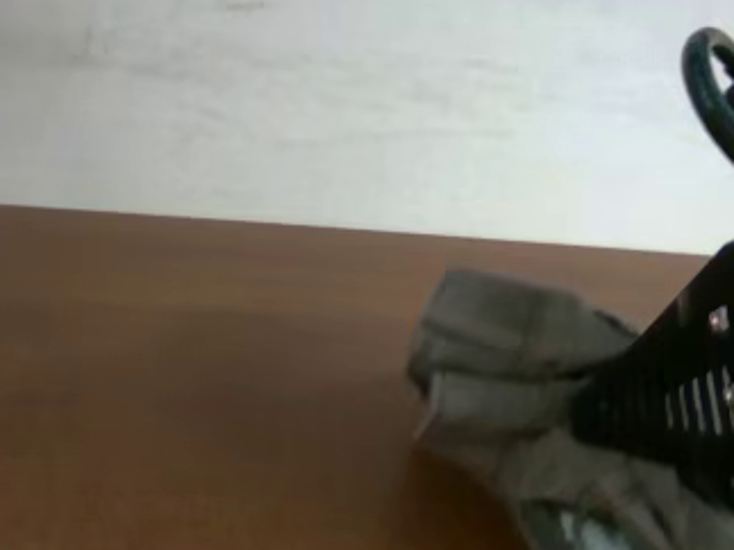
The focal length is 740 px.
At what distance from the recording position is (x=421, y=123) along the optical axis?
1.960 feet

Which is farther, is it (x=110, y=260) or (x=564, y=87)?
(x=564, y=87)

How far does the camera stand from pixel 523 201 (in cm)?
63.4

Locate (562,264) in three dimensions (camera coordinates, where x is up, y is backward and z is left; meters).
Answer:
(0.008, -0.615, -0.163)

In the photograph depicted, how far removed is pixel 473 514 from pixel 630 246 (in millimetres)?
390

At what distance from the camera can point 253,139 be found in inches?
23.35

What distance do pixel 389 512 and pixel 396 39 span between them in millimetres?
366

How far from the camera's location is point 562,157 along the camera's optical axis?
24.37 inches

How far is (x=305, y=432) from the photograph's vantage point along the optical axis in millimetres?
389

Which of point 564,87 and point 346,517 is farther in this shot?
point 564,87

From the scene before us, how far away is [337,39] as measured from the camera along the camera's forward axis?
564mm

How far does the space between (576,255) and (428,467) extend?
1.056 ft

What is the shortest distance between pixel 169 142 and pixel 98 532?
1.154 ft

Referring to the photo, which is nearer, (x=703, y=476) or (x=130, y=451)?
(x=703, y=476)

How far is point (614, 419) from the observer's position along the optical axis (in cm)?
25.0

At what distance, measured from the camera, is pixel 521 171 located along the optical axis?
62.1 centimetres

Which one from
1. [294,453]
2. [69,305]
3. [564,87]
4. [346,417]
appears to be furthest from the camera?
[564,87]

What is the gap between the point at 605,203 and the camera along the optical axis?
640mm

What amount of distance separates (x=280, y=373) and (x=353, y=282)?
5.08 inches

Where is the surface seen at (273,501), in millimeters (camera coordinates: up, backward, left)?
(-107, -343, 44)

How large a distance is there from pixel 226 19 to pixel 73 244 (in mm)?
200

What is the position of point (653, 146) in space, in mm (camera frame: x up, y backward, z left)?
(107, -621, -240)

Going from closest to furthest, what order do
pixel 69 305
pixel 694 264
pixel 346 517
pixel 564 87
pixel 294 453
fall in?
1. pixel 346 517
2. pixel 294 453
3. pixel 69 305
4. pixel 564 87
5. pixel 694 264
